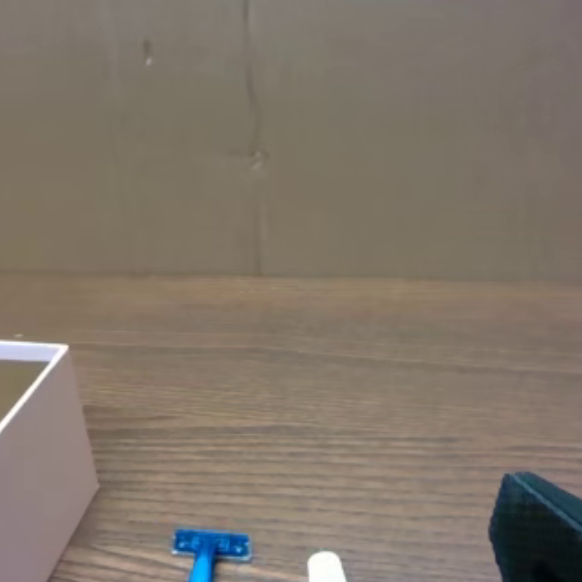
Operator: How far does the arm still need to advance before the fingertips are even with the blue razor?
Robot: roughly 15.6cm
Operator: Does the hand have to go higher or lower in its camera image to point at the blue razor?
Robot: down
